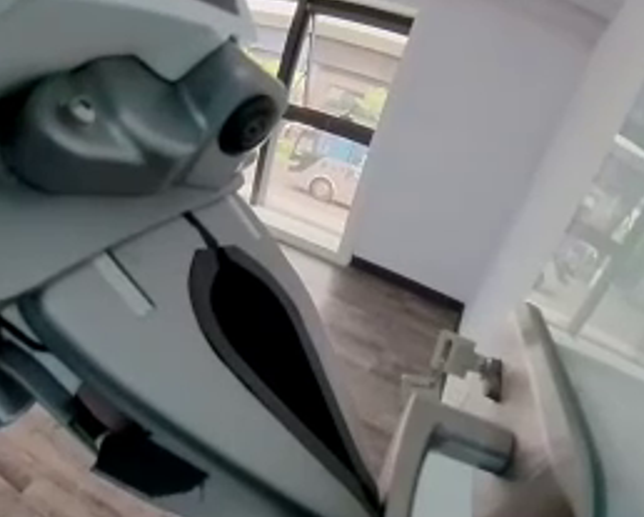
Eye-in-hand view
Between pixel x=315, y=73 and the handle at x=405, y=485, the more distant from the lens is pixel x=315, y=73.
Seen from the camera, pixel x=500, y=153 lies at a depth of 2.34 m.
Looking through the camera, pixel x=373, y=151 is about 2.71 m away.
Between pixel x=378, y=390 and pixel x=405, y=470, the object deeper in the scene is pixel x=378, y=390.
The camera sees pixel x=473, y=193 at a depth of 2.47 m.
The range from the camera to pixel x=473, y=146 is 2.41 m.
The distance of pixel x=473, y=146 from the handle at x=405, y=485 is about 2.63 m.
